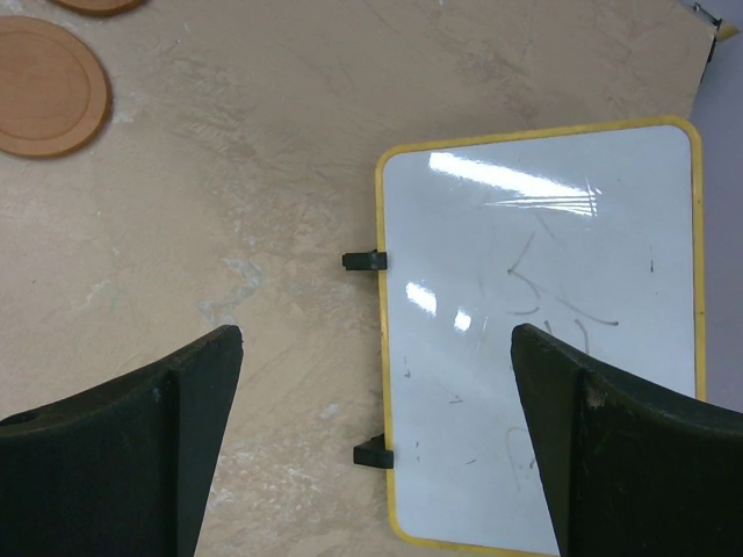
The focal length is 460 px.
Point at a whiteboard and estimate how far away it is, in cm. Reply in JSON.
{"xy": [558, 231], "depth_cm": 30.5}
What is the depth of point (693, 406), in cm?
8.0
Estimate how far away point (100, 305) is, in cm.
31.1
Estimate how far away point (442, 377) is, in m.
0.332
